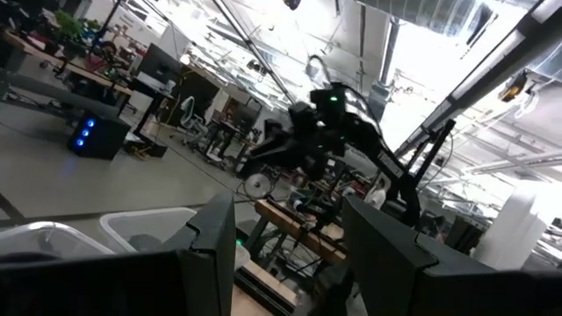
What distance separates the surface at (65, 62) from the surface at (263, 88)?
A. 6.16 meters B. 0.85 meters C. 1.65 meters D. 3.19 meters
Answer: D
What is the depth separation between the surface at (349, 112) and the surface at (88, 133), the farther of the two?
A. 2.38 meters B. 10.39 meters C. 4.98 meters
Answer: A
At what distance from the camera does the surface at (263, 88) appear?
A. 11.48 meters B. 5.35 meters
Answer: B
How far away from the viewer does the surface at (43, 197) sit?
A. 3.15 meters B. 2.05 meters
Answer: B
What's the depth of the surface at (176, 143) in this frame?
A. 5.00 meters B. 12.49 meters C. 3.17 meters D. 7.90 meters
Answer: A
